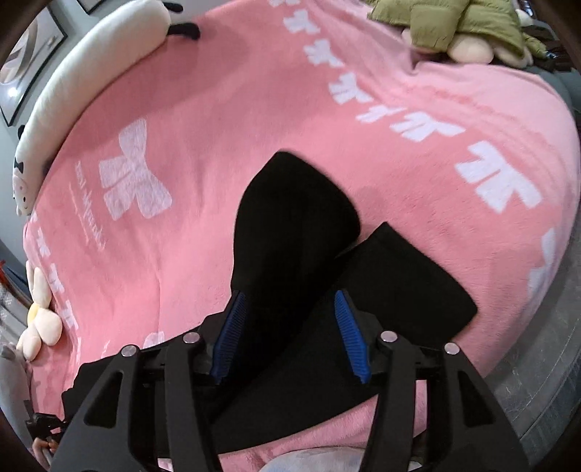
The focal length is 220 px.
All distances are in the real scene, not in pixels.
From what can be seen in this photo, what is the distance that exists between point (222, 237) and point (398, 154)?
11.95 inches

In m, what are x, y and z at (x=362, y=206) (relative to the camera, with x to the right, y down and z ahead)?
(0.085, -0.035, 0.248)

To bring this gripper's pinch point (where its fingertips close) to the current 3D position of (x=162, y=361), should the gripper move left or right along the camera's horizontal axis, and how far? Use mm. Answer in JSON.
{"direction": "left", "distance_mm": 49}

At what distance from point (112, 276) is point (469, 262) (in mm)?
776

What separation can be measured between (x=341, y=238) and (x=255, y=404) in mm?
177

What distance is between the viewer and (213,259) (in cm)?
34.1

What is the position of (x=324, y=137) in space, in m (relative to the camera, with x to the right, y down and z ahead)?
(0.071, -0.199, 0.413)

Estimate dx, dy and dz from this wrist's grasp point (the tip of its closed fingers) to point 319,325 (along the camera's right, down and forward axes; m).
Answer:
(0.027, 0.041, 0.057)

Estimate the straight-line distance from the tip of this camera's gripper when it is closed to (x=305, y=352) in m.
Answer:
0.082

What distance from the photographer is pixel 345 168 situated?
12.20 inches

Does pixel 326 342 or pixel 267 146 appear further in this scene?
pixel 267 146

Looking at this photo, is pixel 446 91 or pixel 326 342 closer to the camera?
pixel 326 342

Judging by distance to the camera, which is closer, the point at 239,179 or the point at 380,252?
the point at 380,252

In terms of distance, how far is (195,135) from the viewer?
473 millimetres

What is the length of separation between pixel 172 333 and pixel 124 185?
0.436 m

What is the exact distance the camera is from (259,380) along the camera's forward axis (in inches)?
7.05

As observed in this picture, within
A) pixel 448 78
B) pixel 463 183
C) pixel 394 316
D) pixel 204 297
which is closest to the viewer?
pixel 394 316

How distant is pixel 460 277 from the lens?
0.490 feet

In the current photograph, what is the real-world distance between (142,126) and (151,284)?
0.421m

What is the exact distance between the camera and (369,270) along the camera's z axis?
0.623 feet

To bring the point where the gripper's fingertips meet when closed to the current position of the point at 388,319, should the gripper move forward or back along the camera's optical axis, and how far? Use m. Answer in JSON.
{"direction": "forward", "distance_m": 0.031}

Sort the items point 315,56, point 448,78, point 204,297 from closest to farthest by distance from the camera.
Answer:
point 204,297 → point 448,78 → point 315,56

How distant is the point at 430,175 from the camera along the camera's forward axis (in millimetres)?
217

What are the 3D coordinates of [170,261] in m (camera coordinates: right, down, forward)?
(-0.278, 0.057, 0.475)

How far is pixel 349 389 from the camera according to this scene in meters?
0.145

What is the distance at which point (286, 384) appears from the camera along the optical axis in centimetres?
16.7

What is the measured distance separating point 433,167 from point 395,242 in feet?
0.397
